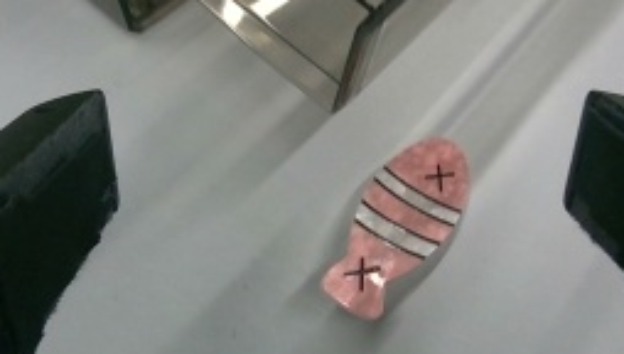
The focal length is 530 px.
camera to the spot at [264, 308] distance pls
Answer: 0.124 metres
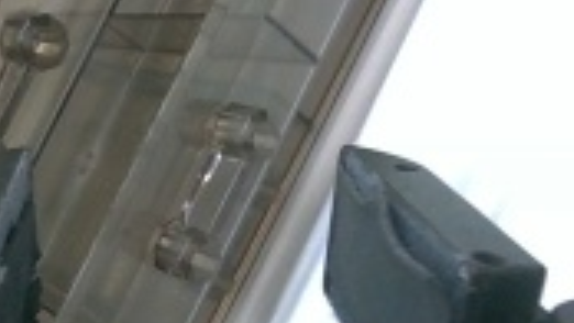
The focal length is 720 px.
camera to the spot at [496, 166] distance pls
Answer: 0.166 metres
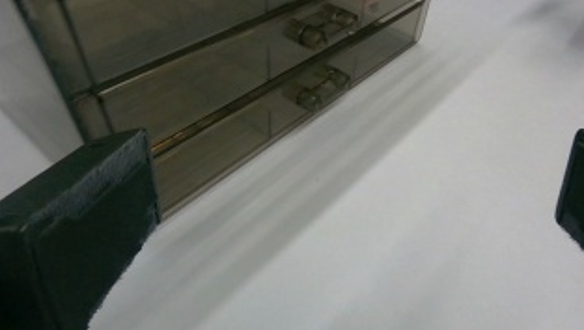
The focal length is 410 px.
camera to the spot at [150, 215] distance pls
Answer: 0.088 metres
